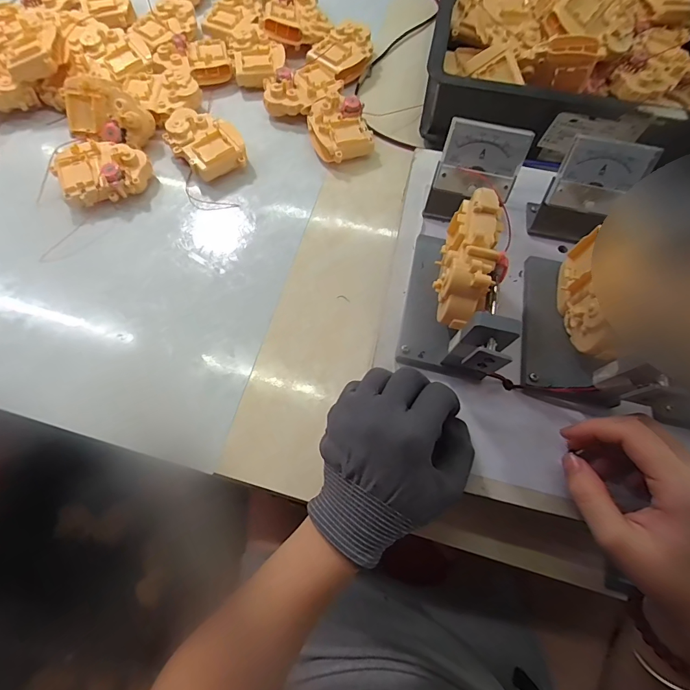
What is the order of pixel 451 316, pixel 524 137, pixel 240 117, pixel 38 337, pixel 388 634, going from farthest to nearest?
pixel 240 117 > pixel 388 634 > pixel 38 337 > pixel 524 137 > pixel 451 316

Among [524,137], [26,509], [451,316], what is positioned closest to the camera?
[451,316]

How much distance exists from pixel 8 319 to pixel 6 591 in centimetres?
82.1

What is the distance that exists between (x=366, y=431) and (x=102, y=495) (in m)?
1.009

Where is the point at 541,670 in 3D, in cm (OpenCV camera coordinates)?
(20.9, 34.6, 43.6)

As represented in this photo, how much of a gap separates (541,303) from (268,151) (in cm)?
36.6

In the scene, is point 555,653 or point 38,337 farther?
point 555,653

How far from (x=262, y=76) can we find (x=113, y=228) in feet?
0.903

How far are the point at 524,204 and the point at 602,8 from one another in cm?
31.5

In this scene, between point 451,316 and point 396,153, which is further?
point 396,153

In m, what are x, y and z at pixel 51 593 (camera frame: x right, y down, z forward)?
(-0.677, 0.567, 0.876)

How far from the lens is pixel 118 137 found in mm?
426

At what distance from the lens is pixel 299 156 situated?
0.465m

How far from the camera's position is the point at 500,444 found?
290mm

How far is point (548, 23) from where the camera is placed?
457 mm

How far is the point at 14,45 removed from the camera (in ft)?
1.392

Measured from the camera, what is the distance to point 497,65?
0.433 m

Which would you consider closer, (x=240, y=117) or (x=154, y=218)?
(x=154, y=218)

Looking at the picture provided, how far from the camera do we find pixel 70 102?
0.417 meters

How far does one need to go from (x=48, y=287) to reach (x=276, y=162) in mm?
295

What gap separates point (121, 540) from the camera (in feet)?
3.182

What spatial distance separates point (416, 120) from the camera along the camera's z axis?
0.482 metres

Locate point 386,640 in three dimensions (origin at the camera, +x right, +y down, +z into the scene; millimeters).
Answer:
(43, 314, 427)
